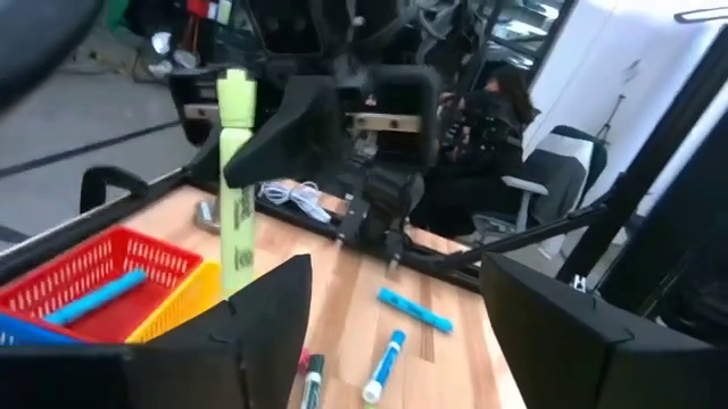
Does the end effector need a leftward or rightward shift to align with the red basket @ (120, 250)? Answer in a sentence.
With respect to the fingers, the red basket @ (120, 250) is located on the left.

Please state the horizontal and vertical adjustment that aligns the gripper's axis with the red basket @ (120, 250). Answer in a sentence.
To center the red basket @ (120, 250) on the tool axis, the gripper moves 30.6cm left and 14.2cm down.

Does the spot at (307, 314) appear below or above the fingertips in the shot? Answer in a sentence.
The spot at (307, 314) appears below the fingertips in the shot.

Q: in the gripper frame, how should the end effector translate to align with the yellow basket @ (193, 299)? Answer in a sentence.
In the plane perpendicular to the gripper's axis, the tool must move to align with the yellow basket @ (193, 299) by 20.7cm left and 18.4cm down.

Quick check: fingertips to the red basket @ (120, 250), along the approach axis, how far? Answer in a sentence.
Ignoring sideways offset, the red basket @ (120, 250) is ahead of the fingertips along the approach axis by 29.6cm.

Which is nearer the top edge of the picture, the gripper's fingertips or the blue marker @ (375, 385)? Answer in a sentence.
The gripper's fingertips are closer to the top edge than the blue marker @ (375, 385).

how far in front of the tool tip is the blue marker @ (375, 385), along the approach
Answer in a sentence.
The forward offset of the blue marker @ (375, 385) from the gripper's fingertips along the gripper's pointing direction is 22.2cm.

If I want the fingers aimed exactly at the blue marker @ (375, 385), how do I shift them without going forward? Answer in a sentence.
Depth aside, aligning with the blue marker @ (375, 385) needs a move of 0.0cm left and 27.2cm down.

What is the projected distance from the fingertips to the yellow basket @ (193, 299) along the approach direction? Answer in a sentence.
The forward distance from the fingertips along the approach axis to the yellow basket @ (193, 299) is 25.8cm.

